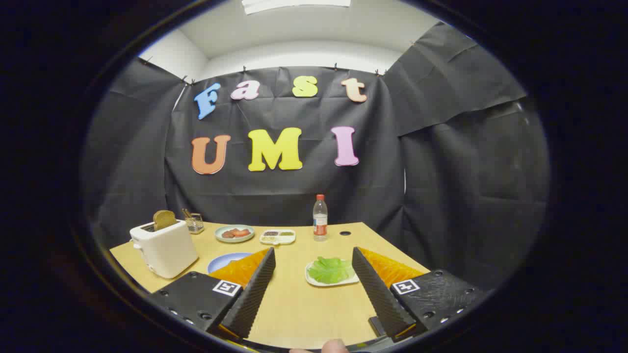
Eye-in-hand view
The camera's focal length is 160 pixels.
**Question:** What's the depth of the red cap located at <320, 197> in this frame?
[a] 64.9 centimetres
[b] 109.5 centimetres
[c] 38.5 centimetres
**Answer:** [a] 64.9 centimetres

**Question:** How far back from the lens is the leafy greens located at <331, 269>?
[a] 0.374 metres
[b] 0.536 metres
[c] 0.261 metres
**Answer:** [a] 0.374 metres

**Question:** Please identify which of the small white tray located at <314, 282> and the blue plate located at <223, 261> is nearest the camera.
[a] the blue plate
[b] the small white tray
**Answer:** [b] the small white tray

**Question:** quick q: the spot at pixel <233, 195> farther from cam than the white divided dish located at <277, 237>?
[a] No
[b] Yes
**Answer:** [b] Yes

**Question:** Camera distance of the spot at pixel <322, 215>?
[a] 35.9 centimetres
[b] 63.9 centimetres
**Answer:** [b] 63.9 centimetres

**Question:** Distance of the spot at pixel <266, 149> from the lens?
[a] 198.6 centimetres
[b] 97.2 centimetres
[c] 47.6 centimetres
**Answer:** [b] 97.2 centimetres

